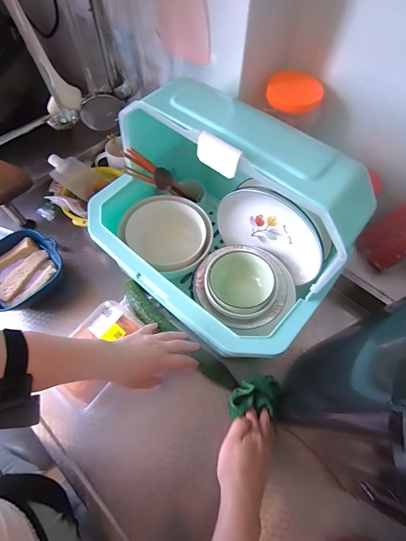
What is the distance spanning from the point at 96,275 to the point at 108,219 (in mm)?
150

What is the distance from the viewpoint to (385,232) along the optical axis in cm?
54.5

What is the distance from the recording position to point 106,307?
525 mm

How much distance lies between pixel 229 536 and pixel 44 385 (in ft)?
0.881

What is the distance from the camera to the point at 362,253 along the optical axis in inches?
23.31

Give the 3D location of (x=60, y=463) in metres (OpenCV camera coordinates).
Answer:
(-0.232, 0.315, 0.454)

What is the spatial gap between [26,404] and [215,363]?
0.944 ft

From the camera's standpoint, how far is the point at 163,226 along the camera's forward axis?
582 mm

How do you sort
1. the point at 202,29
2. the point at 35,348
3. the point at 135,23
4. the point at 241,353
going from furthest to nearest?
the point at 135,23, the point at 202,29, the point at 241,353, the point at 35,348

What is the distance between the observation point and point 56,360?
1.103 feet

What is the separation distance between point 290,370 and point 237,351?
0.184 meters

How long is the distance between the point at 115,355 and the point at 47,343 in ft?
0.293

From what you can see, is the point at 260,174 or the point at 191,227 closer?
the point at 260,174

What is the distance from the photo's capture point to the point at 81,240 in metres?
0.644

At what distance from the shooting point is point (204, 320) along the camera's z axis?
40.1 cm

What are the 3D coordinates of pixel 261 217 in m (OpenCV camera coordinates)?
(0.102, -0.091, 0.482)

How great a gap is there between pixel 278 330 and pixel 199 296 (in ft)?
0.450

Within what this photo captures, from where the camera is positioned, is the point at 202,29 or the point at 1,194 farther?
the point at 1,194

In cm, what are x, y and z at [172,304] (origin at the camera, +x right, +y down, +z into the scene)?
(-4.6, 5.1, 41.5)

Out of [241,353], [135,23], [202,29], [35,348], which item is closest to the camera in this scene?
[35,348]

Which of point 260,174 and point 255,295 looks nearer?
point 260,174

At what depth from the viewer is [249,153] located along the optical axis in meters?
0.327

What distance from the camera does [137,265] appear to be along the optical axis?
436 millimetres
